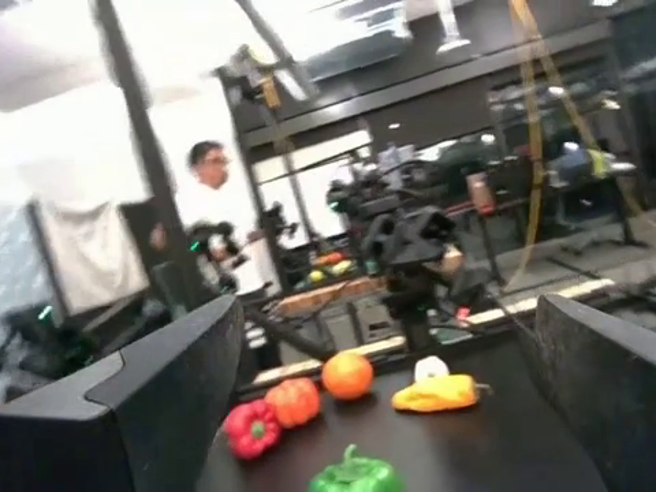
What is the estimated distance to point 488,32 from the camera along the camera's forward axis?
168.75 inches

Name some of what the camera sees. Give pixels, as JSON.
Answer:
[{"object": "person", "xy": [213, 205]}]

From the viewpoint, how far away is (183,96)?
3986 mm

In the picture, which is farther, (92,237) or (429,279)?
(92,237)

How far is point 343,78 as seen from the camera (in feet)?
15.39

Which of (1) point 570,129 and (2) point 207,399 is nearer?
(2) point 207,399

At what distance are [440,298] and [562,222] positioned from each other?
14.351 ft

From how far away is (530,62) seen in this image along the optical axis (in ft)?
13.90

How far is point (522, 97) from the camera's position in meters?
4.32

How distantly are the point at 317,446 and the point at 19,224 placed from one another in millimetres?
3470

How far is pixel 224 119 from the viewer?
13.208ft

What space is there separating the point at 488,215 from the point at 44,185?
4066 millimetres

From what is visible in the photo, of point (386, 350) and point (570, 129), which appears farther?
point (570, 129)

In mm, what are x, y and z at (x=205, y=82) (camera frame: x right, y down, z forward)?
(-1076, -1451, 4006)

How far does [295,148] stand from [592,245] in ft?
10.88

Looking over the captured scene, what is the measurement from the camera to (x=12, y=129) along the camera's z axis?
3.63 meters

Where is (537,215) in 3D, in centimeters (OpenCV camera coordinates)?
(220.8, -32.4, 449.5)

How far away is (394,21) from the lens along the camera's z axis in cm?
416.9
